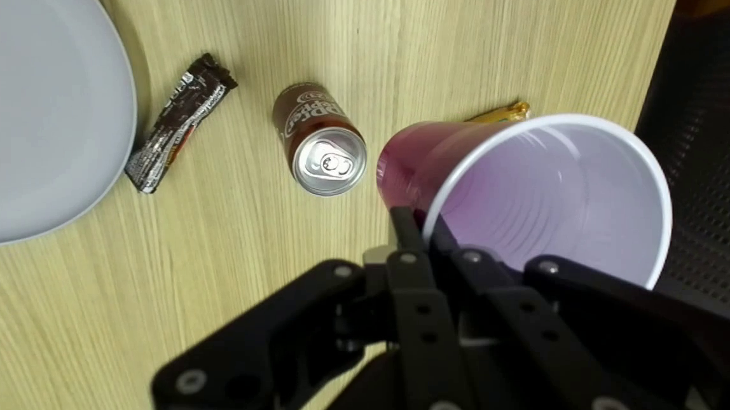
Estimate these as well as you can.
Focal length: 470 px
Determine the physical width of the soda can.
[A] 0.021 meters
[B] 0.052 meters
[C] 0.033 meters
[B] 0.052 meters

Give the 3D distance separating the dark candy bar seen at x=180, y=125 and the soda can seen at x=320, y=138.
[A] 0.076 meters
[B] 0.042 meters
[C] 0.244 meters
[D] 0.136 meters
[D] 0.136 meters

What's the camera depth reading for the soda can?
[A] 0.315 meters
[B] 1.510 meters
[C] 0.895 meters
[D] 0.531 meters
[A] 0.315 meters

